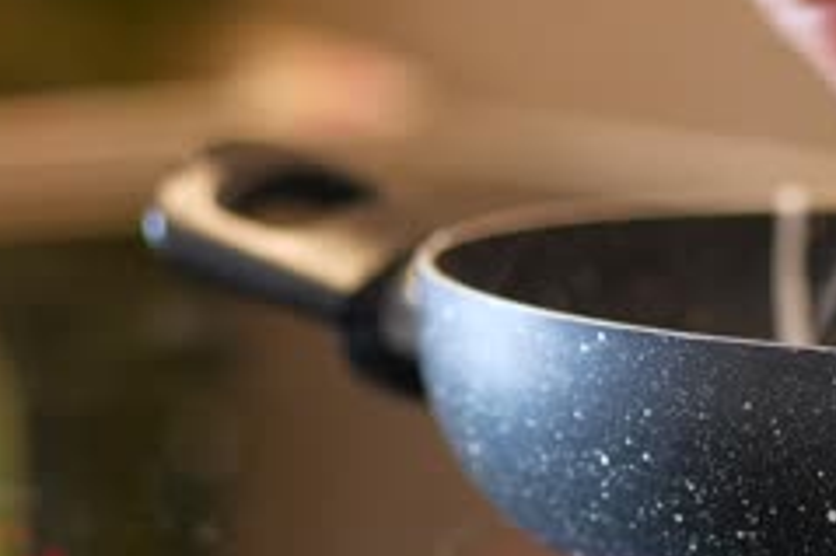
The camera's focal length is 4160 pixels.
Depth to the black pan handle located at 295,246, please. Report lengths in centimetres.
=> 81.0cm
